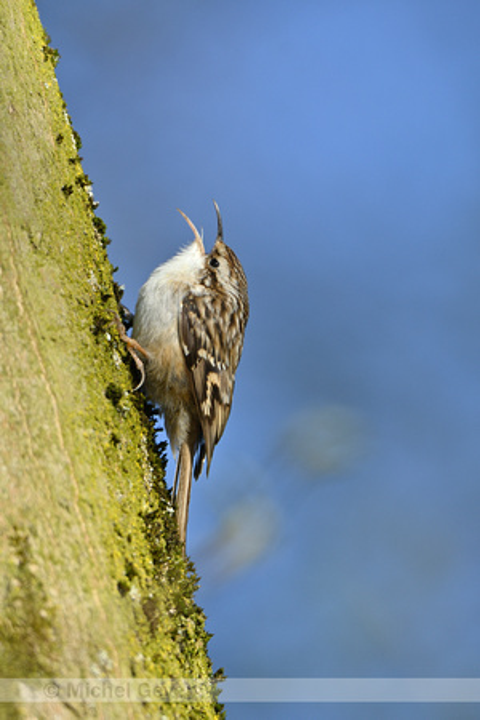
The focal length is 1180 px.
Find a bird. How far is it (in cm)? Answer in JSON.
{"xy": [191, 352], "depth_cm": 41.5}
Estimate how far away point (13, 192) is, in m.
0.302
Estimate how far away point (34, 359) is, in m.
0.288
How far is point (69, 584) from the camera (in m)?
0.273
